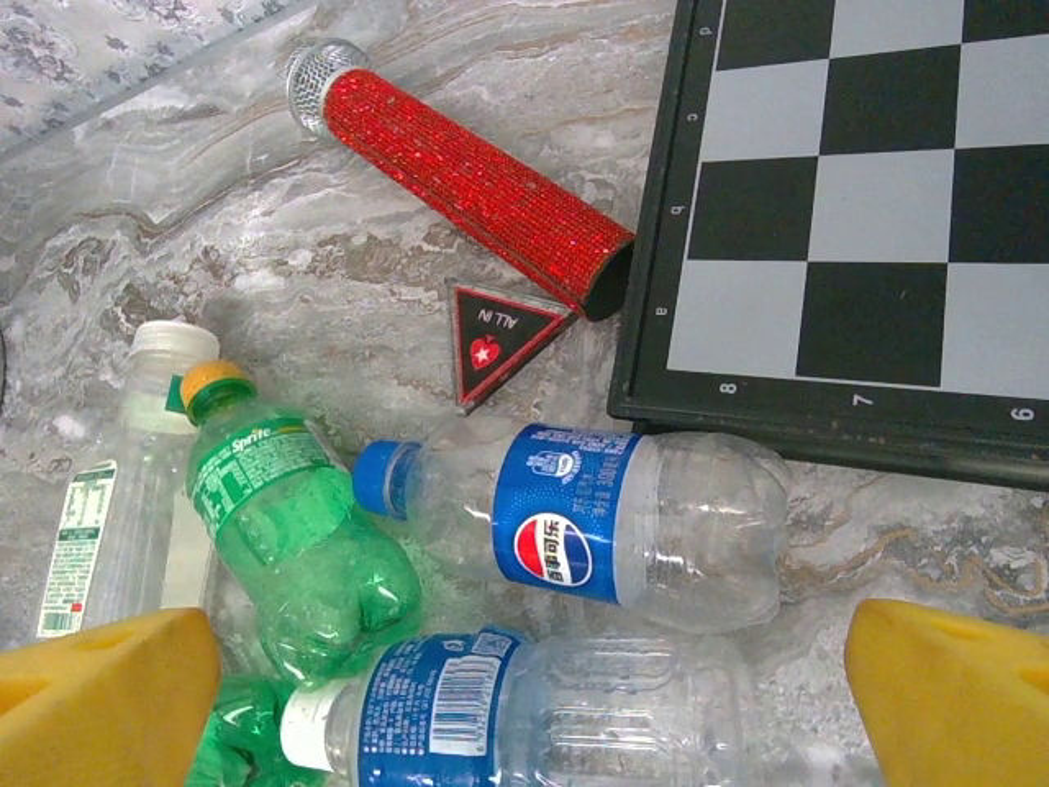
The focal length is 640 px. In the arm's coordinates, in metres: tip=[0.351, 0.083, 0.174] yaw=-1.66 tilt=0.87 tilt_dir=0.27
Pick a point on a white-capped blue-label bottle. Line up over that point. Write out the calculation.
White-capped blue-label bottle: at (492, 705)
Spot straight below the gripper: (680, 631)
Error right in the picture ≈ -0.055 m
Error up in the picture ≈ -0.020 m
Picture right, in the arm's axes = (cos(yaw), sin(yaw)) = (cos(-1.66), sin(-1.66)) = (-0.089, -0.996)
Picture up, in the arm's axes = (-sin(yaw), cos(yaw)) = (0.996, -0.089)
Move = error right × picture right + error up × picture up = -0.055 × (-0.089, -0.996) + (-0.020) × (0.996, -0.089) = (-0.015, 0.057) m
Target = tip + move = (0.351, 0.083) + (-0.015, 0.057) = (0.336, 0.140) m
Length of the move = √((-0.015)² + 0.057²) = 0.059 m
Lined up before moving (within 0.02 m)? 0.059 ≥ 0.02, so no
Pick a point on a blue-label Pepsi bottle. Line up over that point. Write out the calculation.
Blue-label Pepsi bottle: at (589, 525)
Spot straight below the gripper: (680, 631)
Error right in the picture ≈ -0.021 m
Error up in the picture ≈ 0.031 m
Picture right, in the arm's axes = (cos(yaw), sin(yaw)) = (cos(-1.66), sin(-1.66)) = (-0.089, -0.996)
Picture up, in the arm's axes = (-sin(yaw), cos(yaw)) = (0.996, -0.089)
Move = error right × picture right + error up × picture up = -0.021 × (-0.089, -0.996) + 0.031 × (0.996, -0.089) = (0.033, 0.018) m
Target = tip + move = (0.351, 0.083) + (0.033, 0.018) = (0.384, 0.101) m
Length of the move = √(0.033² + 0.018²) = 0.038 m
Lined up before moving (within 0.02 m)? 0.038 ≥ 0.02, so no
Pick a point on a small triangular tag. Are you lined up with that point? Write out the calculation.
Small triangular tag: at (500, 335)
Spot straight below the gripper: (680, 631)
Error right in the picture ≈ -0.072 m
Error up in the picture ≈ 0.125 m
Picture right, in the arm's axes = (cos(yaw), sin(yaw)) = (cos(-1.66), sin(-1.66)) = (-0.089, -0.996)
Picture up, in the arm's axes = (-sin(yaw), cos(yaw)) = (0.996, -0.089)
Move = error right × picture right + error up × picture up = -0.072 × (-0.089, -0.996) + 0.125 × (0.996, -0.089) = (0.131, 0.061) m
Target = tip + move = (0.351, 0.083) + (0.131, 0.061) = (0.482, 0.144) m
Length of the move = √(0.131² + 0.061²) = 0.145 m
Lined up (within 0.02 m)? 0.145 ≥ 0.02, so no
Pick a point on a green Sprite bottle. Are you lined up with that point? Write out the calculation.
Green Sprite bottle: at (287, 525)
Spot straight below the gripper: (680, 631)
Error right in the picture ≈ -0.139 m
Error up in the picture ≈ 0.040 m
Picture right, in the arm's axes = (cos(yaw), sin(yaw)) = (cos(-1.66), sin(-1.66)) = (-0.089, -0.996)
Picture up, in the arm's axes = (-sin(yaw), cos(yaw)) = (0.996, -0.089)
Move = error right × picture right + error up × picture up = -0.139 × (-0.089, -0.996) + 0.040 × (0.996, -0.089) = (0.052, 0.135) m
Target = tip + move = (0.351, 0.083) + (0.052, 0.135) = (0.403, 0.218) m
Length of the move = √(0.052² + 0.135²) = 0.145 m
Lined up (within 0.02 m)? 0.145 ≥ 0.02, so no
